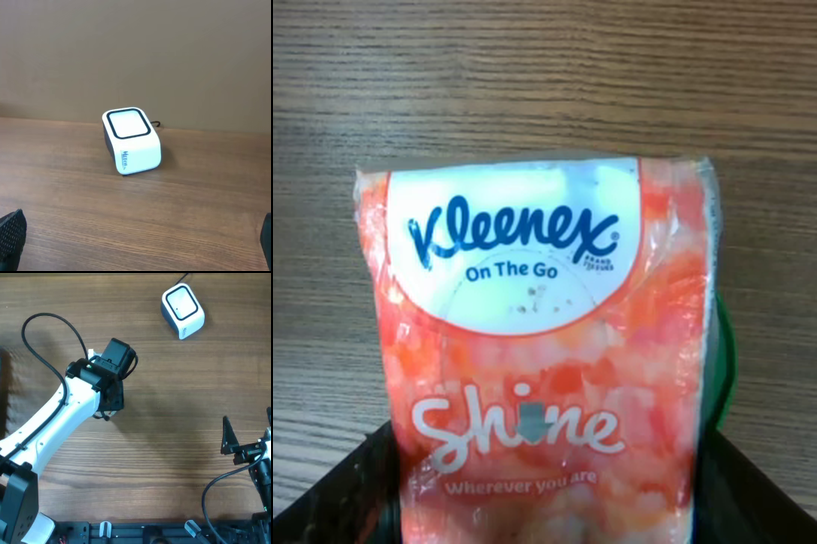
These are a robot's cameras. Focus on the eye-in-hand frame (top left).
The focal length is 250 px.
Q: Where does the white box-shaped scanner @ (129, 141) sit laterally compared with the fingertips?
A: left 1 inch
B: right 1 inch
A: A
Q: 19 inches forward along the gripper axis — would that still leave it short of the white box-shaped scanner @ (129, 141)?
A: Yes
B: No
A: B
